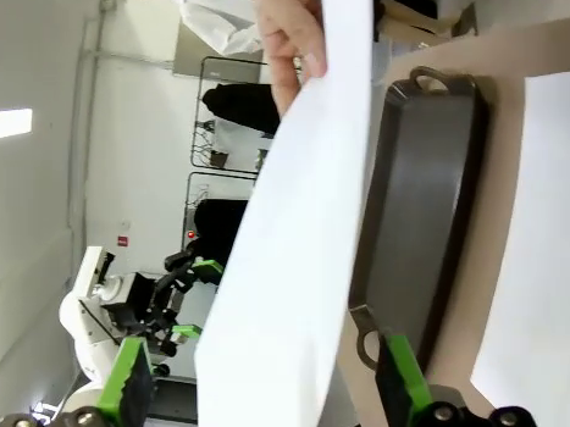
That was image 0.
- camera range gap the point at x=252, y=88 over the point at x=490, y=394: 349 cm
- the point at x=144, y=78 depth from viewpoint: 406 cm
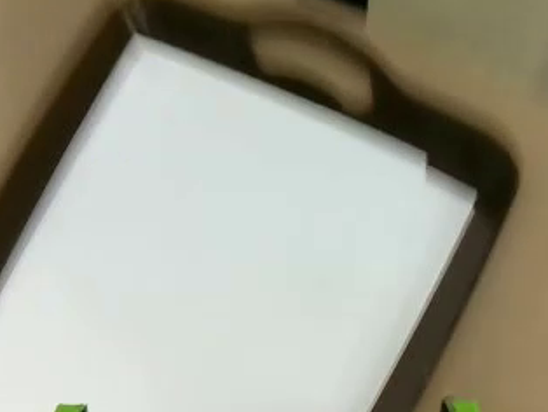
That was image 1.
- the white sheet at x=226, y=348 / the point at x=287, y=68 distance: 18 cm
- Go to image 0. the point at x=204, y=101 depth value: 382 cm
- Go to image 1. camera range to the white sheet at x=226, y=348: 36 cm
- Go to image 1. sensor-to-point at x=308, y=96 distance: 39 cm
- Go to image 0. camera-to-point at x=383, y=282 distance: 67 cm
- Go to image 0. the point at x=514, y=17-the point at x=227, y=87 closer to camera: the point at x=514, y=17
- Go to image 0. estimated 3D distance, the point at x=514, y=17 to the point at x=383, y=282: 162 cm
